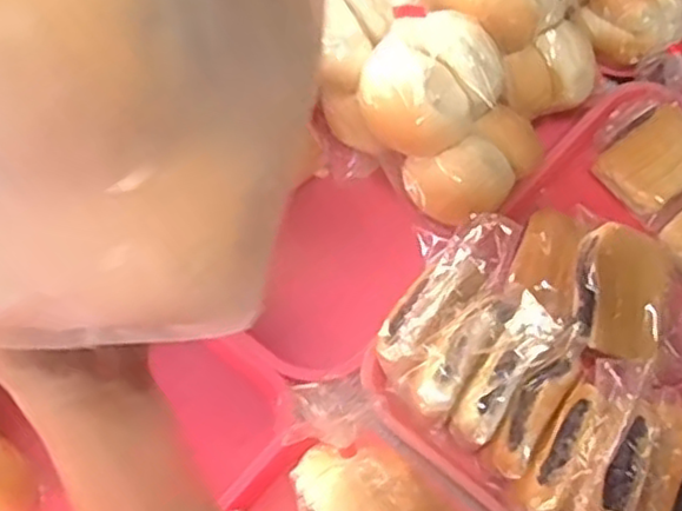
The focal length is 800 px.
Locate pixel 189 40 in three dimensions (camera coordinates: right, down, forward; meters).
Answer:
(-0.042, -0.061, 0.239)

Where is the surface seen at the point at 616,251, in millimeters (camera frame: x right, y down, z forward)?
(208, -3, 581)

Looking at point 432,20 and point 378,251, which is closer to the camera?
point 432,20

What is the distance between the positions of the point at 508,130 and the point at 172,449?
0.376 m

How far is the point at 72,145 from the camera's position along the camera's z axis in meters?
0.227

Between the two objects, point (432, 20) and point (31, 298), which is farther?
point (432, 20)

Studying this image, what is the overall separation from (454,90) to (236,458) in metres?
0.306

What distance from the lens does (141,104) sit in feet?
0.738

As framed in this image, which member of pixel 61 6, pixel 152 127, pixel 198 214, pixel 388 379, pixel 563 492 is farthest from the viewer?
pixel 388 379

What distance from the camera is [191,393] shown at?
1.936ft

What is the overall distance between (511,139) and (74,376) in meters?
0.390

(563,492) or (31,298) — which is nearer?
(31,298)

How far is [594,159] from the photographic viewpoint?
0.671m

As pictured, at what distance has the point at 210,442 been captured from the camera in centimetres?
56.9

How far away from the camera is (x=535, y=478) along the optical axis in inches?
19.55

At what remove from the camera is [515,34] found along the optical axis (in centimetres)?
63.0

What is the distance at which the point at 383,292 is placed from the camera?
2.160 ft

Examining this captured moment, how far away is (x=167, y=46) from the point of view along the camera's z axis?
230mm

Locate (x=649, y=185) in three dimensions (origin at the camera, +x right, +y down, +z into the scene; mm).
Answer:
(262, -59, 654)

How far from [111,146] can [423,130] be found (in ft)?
1.280

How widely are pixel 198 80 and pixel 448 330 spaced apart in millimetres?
333

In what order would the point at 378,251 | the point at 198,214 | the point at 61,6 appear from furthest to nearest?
the point at 378,251 > the point at 198,214 > the point at 61,6

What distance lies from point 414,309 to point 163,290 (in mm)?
306
